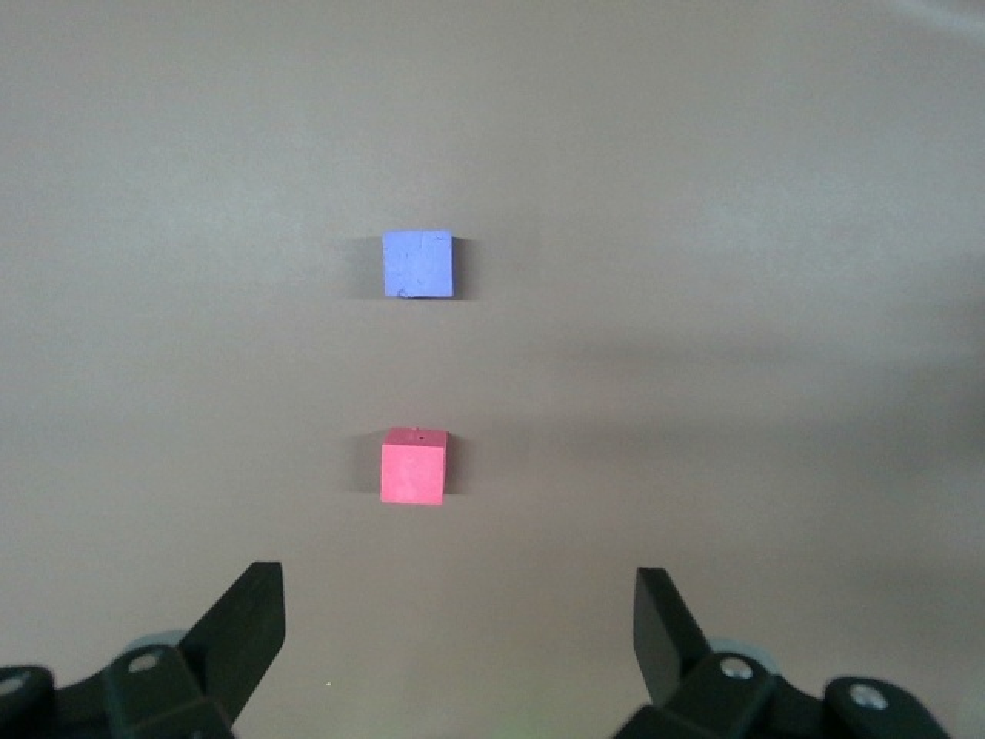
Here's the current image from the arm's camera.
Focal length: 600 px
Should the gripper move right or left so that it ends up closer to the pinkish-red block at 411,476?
Left
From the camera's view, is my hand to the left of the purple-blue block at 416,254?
No
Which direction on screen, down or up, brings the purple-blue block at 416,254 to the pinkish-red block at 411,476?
Down
